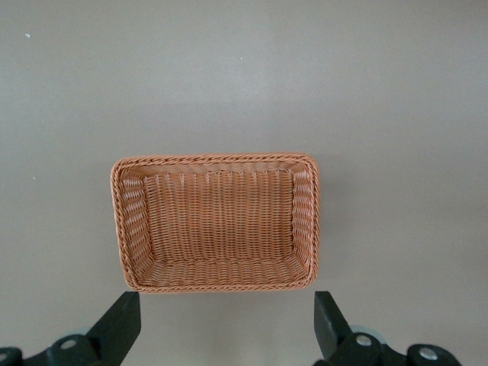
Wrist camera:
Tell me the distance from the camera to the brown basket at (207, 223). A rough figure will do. 56 cm.
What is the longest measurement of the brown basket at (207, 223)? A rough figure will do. 34 cm.
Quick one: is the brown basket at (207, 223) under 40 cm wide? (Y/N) Y.
